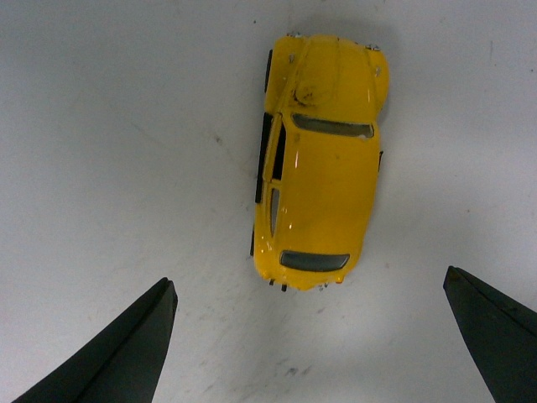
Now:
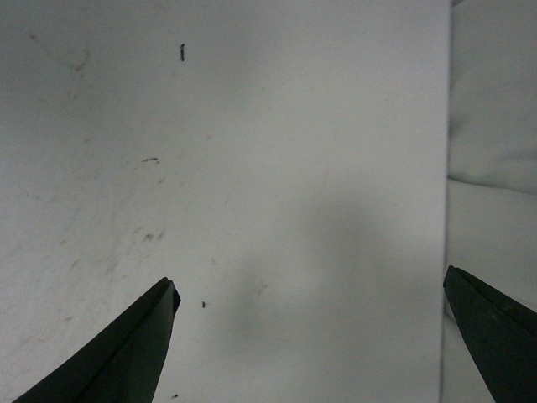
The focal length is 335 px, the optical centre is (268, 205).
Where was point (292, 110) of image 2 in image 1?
[497, 240]
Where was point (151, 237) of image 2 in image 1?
[295, 371]
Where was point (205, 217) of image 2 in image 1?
[360, 357]
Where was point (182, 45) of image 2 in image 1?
hidden
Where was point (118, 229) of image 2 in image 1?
[262, 358]
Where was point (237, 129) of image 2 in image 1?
[421, 258]
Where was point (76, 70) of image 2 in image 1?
[255, 176]
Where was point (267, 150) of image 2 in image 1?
hidden
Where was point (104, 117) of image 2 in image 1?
hidden
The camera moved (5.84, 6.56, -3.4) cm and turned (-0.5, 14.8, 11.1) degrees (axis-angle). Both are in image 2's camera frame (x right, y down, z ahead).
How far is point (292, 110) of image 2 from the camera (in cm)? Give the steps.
Same point in image 1: (497, 240)
Lens distortion: small
Corrected for the turn = (497, 240) rotated by (0.5, -14.8, -11.1) degrees = (389, 201)
Parallax in x = 389 - 292 = 97 px
Pixels from centre = 389 - 268 = 121 px
Depth = (focal length × move right - pixels from centre × move ahead) / parallax = (335 × 5.84 - 121 × (-3.4)) / 97 = (1956.4 - (-411.4)) / 97 = 2367.8 / 97 = 24.4 cm
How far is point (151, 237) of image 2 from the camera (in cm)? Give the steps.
Same point in image 1: (295, 371)
Lens distortion: small
Corrected for the turn = (295, 371) rotated by (0.5, -14.8, -11.1) degrees = (240, 368)
Parallax in y = 368 - 237 = 131 px
Pixels from centre = 368 - 205 = 163 px
Depth = (focal length × move down - pixels from centre × move ahead) / parallax = (335 × 6.56 - 163 × (-3.4)) / 131 = (2197.6 - (-554.2)) / 131 = 2751.8 / 131 = 21.0 cm
